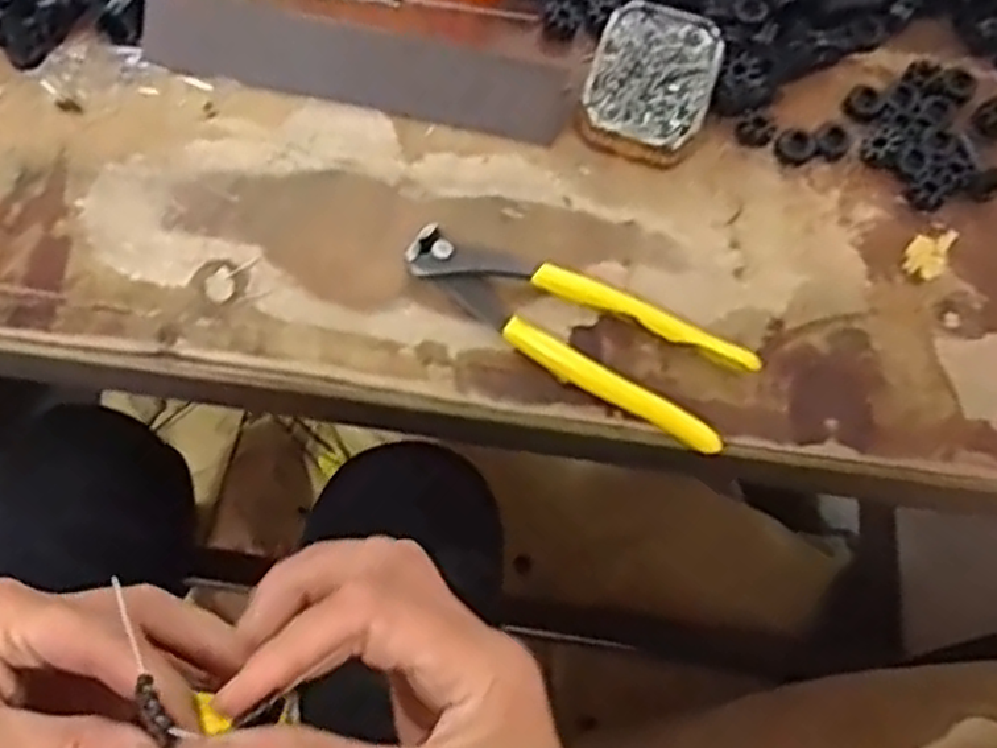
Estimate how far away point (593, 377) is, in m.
0.439
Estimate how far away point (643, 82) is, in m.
0.481
